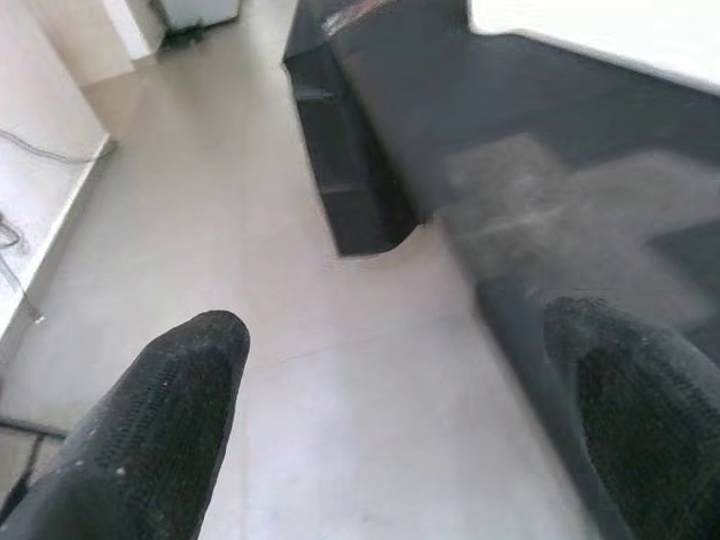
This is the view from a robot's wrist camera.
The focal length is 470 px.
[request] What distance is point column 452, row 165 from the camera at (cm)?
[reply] ~29.2 cm.
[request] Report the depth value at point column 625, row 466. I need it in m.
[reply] ~0.074 m.
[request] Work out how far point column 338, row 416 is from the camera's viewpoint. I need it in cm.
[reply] ~93.5 cm.
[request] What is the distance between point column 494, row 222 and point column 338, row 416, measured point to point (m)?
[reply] ~0.764 m.
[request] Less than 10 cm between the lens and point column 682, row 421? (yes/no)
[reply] Yes.
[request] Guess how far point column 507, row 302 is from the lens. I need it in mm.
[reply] ~209 mm.
